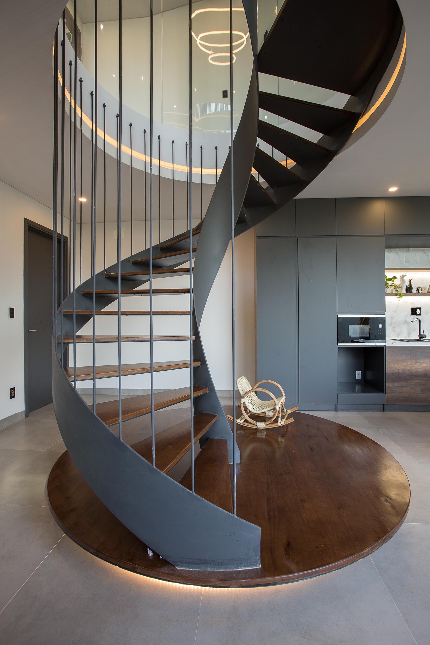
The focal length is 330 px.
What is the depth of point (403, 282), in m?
4.49
